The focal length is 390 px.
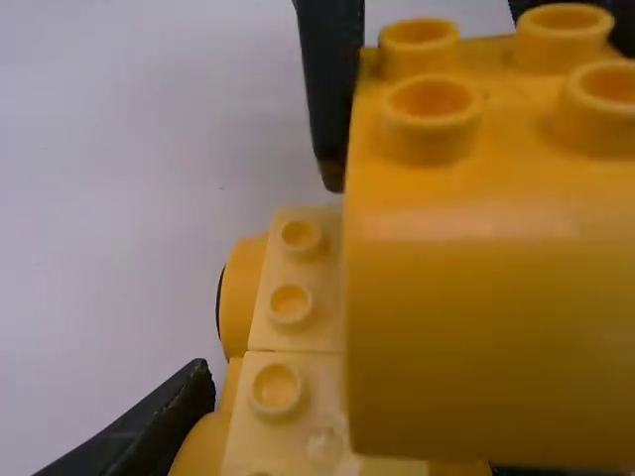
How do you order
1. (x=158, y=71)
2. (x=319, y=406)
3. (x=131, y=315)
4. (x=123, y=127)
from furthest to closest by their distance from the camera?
(x=158, y=71) > (x=123, y=127) > (x=131, y=315) > (x=319, y=406)

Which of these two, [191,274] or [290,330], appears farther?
[191,274]

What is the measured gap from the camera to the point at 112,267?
5.19 inches

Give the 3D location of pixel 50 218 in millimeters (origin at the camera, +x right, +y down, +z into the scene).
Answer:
(-105, -9, 146)

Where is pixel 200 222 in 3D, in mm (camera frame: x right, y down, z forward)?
(-46, -7, 144)

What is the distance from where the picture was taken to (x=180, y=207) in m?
0.149

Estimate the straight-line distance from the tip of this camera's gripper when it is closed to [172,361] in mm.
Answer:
48

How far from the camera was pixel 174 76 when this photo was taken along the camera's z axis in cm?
20.9

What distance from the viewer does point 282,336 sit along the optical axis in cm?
7.0

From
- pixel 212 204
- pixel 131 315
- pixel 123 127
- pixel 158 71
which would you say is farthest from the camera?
pixel 158 71

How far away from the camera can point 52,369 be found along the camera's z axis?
110 mm

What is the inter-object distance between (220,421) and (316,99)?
0.058m

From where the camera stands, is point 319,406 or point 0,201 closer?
point 319,406

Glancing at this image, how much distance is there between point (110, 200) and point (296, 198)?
0.073 meters

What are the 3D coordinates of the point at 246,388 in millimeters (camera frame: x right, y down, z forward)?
(-13, 24, 64)

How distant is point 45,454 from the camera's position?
3.80 inches

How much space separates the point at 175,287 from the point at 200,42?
176 millimetres

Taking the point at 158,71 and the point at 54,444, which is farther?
the point at 158,71

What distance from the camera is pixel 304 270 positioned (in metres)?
0.078

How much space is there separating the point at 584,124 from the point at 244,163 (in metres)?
0.146

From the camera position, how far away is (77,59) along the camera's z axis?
0.224 metres

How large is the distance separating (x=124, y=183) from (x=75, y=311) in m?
0.058

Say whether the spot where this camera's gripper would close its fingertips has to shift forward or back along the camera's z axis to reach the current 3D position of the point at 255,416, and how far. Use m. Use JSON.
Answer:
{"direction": "back", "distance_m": 0.032}

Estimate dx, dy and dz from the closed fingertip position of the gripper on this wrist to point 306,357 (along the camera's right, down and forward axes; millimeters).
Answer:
(-4, -14, -27)

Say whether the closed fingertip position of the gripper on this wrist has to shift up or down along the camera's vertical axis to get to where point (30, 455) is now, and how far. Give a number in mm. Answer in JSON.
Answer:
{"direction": "down", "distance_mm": 19}

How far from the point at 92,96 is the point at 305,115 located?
0.112 meters

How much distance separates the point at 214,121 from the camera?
0.183 meters
